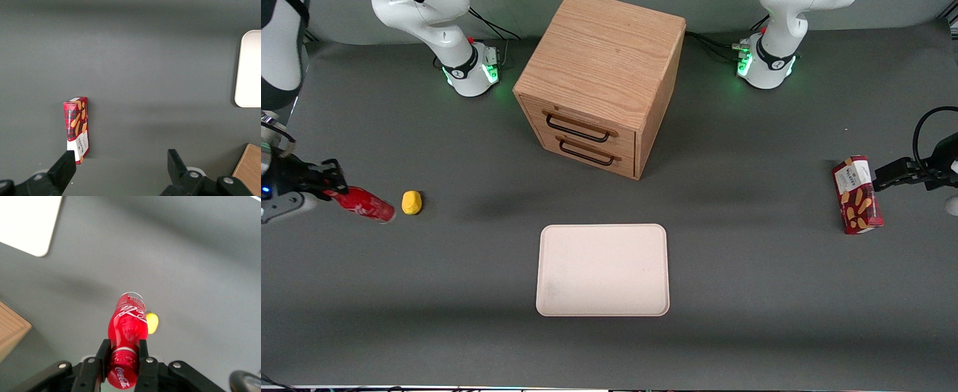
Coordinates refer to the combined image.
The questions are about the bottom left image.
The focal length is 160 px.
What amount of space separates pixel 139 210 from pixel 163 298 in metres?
0.312

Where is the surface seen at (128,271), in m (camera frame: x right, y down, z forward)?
(-0.014, -0.079, 0.555)

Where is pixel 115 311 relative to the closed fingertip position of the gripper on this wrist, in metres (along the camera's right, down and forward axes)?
(-0.009, -0.033, 0.031)

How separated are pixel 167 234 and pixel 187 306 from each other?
27.2cm

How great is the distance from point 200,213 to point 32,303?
0.668 m

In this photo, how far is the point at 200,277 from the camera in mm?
567

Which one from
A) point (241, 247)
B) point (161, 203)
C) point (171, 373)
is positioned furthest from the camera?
point (241, 247)

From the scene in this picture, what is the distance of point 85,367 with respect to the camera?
101 millimetres

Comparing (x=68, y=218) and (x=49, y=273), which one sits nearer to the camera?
(x=68, y=218)

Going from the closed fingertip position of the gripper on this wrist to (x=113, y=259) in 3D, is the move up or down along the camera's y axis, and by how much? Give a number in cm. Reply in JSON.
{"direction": "up", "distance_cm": 17.2}

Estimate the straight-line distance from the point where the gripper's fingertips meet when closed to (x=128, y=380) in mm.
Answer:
36

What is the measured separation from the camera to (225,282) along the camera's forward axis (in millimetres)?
574

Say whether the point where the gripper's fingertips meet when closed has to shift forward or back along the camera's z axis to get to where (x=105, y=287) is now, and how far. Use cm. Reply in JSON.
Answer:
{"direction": "forward", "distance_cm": 41.2}

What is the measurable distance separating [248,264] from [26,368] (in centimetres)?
95.2

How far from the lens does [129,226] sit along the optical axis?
518 mm

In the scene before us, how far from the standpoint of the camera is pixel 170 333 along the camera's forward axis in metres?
0.619

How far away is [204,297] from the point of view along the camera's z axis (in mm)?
586

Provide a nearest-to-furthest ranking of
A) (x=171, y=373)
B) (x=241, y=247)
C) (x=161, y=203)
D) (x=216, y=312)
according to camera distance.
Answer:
(x=171, y=373) < (x=161, y=203) < (x=241, y=247) < (x=216, y=312)

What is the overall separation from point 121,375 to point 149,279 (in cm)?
46.3

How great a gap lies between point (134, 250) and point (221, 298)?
372 mm

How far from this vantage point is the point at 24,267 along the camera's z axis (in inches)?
21.34

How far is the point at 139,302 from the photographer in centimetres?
20.5

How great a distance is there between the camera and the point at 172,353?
2.108ft

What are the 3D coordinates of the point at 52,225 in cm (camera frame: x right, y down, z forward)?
(-26.0, -22.6, 51.0)

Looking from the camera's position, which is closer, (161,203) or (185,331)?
(161,203)

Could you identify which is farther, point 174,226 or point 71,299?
point 71,299

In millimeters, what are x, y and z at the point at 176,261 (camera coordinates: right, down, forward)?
(154, -116, 550)
